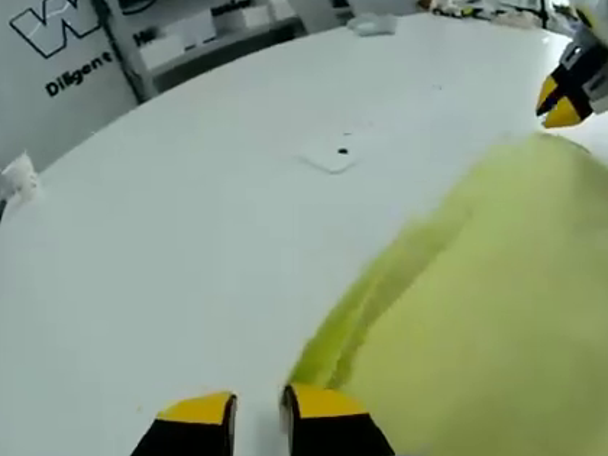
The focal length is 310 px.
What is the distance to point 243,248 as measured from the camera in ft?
0.719

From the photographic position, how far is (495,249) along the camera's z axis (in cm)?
17.0

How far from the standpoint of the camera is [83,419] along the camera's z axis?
0.432 feet

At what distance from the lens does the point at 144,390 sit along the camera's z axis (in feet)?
0.483

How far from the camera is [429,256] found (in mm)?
171

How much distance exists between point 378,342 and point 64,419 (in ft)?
0.691

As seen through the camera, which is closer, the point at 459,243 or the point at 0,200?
the point at 459,243

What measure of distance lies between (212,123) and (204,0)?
91.86 inches

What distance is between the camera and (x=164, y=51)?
146.3cm

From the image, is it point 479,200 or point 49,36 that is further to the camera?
point 49,36

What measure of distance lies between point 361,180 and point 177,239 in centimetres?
16.1

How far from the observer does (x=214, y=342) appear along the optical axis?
167 mm

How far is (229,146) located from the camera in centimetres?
34.2

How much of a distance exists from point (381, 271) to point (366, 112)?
0.244 m

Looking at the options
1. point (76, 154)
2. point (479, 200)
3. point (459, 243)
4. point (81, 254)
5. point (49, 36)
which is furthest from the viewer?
point (49, 36)

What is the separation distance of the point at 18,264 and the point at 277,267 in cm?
36.6

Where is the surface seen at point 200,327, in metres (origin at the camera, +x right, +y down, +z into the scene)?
(-0.063, 0.062, 0.176)

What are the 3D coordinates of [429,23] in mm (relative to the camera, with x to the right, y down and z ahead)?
(473, -728, 858)

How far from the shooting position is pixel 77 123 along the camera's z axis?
5.482 ft

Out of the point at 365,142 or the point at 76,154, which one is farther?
the point at 76,154

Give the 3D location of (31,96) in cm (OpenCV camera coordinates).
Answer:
(-181.2, -97.3, 133.7)

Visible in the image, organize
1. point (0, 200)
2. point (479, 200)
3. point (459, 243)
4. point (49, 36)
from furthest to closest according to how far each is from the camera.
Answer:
point (49, 36) → point (0, 200) → point (479, 200) → point (459, 243)

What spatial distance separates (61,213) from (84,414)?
1.044ft
